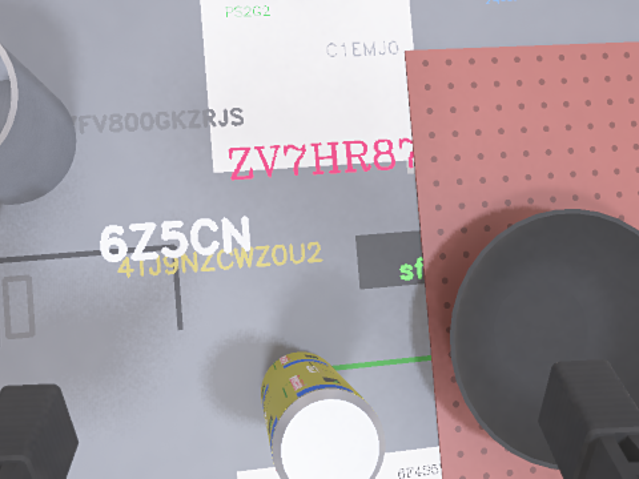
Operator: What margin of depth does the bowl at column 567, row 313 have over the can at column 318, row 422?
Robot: About 0.154 m.
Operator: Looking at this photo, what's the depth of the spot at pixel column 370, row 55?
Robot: About 0.428 m.
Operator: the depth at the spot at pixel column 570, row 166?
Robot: About 0.441 m.
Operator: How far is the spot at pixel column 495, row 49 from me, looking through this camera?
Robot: About 0.438 m.
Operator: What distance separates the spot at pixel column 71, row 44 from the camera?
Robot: About 0.400 m.
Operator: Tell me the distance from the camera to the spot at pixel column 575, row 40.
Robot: About 0.449 m.
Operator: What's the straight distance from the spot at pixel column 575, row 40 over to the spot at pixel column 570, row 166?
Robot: About 0.094 m.
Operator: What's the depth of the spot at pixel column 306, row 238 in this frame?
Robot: About 0.415 m.
